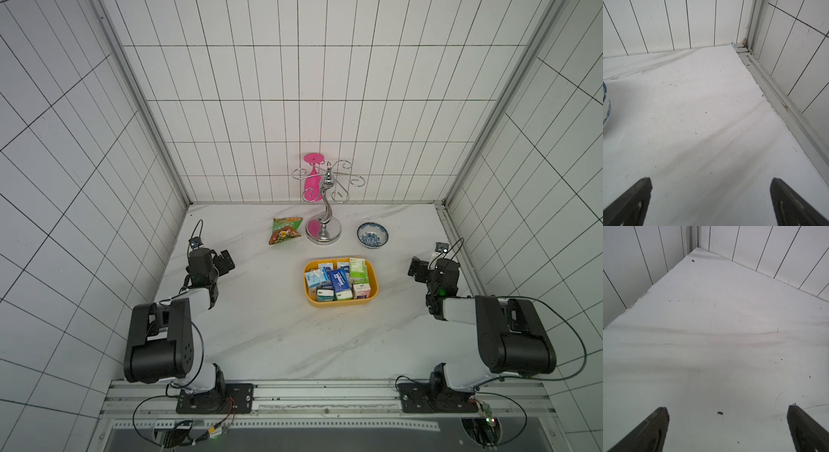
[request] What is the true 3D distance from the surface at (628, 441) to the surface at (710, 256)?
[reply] 40.9cm
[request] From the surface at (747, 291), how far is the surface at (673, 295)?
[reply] 17.2cm
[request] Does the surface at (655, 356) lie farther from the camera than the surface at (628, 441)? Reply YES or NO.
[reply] YES
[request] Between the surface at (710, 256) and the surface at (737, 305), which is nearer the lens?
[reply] the surface at (737, 305)
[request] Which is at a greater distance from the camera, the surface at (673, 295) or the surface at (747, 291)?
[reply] the surface at (747, 291)
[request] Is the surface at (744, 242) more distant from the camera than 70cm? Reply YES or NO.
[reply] NO
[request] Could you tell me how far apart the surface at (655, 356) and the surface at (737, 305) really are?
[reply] 18.1cm
